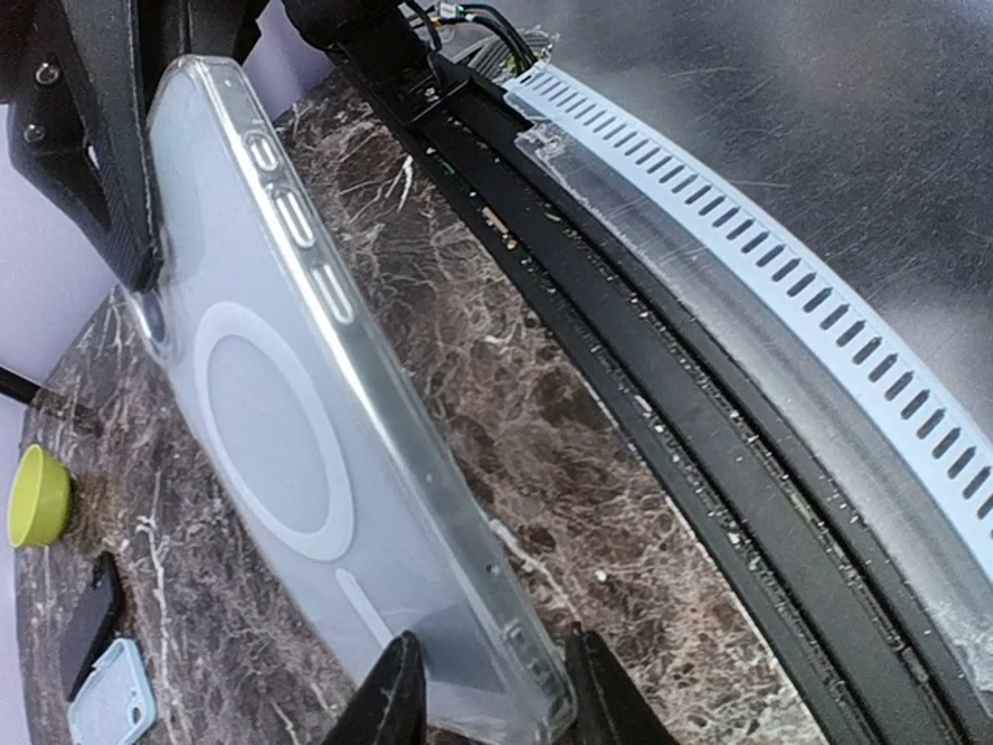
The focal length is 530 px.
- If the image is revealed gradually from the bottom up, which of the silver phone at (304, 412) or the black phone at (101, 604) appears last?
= the silver phone
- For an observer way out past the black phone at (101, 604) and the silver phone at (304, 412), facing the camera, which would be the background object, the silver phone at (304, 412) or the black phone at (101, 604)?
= the silver phone
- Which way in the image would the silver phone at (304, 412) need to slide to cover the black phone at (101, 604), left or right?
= left
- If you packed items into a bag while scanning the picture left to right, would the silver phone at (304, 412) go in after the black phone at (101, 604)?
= yes
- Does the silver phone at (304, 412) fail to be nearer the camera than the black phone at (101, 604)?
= no
